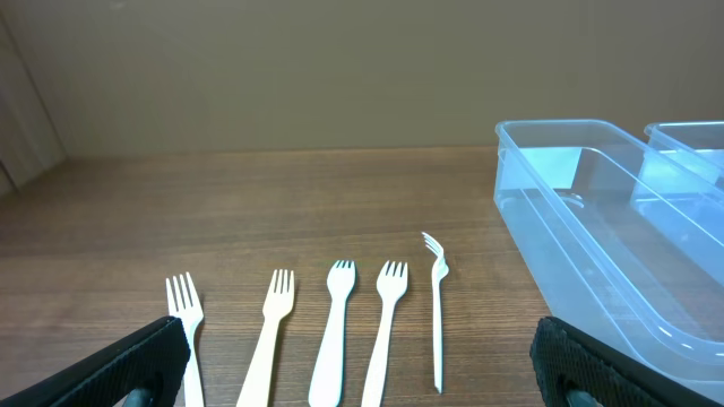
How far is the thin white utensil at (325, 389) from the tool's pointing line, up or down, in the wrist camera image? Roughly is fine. Down: 16 centimeters.
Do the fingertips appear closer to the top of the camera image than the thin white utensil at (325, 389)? Yes.
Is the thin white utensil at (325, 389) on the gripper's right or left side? Left.
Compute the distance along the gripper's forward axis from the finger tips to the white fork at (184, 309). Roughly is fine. Approximately 18 centimeters.
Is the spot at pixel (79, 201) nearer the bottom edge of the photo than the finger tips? No.
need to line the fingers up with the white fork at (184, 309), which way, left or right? Left.
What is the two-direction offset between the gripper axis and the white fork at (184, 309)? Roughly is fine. Left: 16 centimeters / down: 16 centimeters.
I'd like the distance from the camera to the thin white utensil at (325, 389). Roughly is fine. Approximately 26 centimeters.
